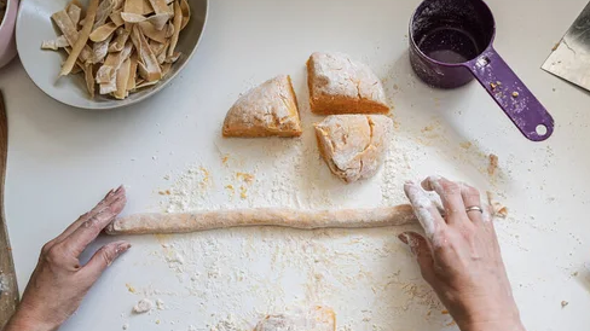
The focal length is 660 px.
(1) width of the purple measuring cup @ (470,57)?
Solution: Maybe 0.077m.
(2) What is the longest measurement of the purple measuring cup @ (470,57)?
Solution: I make the purple measuring cup @ (470,57) about 0.176m.
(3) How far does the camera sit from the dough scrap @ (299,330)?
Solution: Roughly 0.597m.
